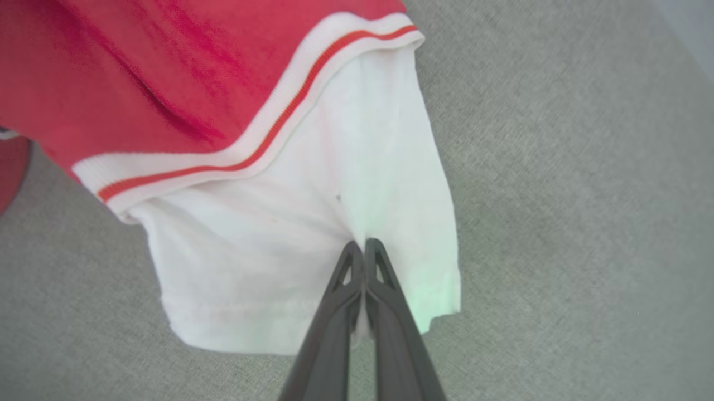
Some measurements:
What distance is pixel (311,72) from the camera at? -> That's 0.121 metres.
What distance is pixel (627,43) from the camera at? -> That's 0.165 metres.
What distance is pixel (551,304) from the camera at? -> That's 0.162 metres.
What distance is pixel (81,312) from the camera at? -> That's 0.134 metres.
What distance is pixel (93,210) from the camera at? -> That's 0.126 metres.
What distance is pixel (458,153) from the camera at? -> That's 0.144 metres.
